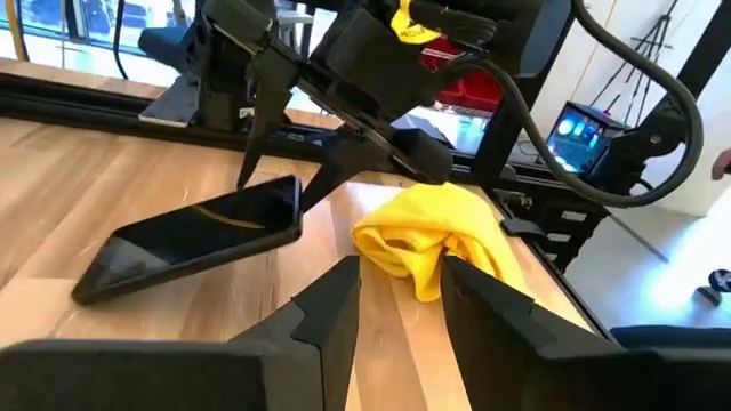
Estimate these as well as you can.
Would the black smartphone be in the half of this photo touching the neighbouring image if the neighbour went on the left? Yes.
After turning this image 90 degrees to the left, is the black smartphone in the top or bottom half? Bottom.
